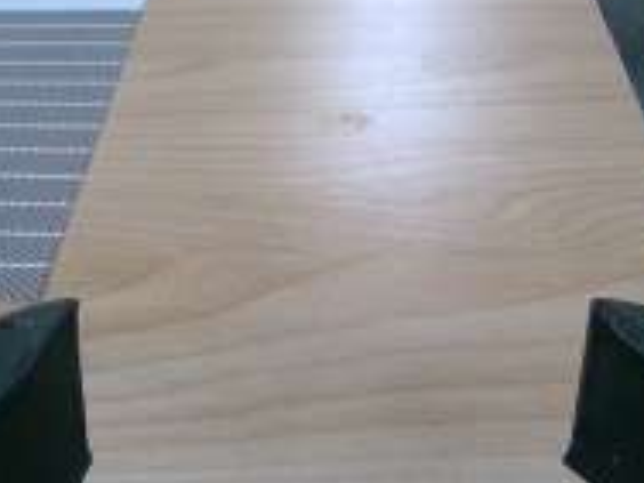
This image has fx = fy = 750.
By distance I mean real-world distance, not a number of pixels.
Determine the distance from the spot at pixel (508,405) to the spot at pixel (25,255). It comes to 13.9 cm.
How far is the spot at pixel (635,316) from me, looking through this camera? Depth: 9.3 cm.
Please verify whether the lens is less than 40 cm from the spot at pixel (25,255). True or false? true
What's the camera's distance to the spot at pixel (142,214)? 22.4 cm, roughly.
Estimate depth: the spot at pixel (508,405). I'd say 18.0 cm.
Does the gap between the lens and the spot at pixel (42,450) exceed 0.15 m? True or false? false
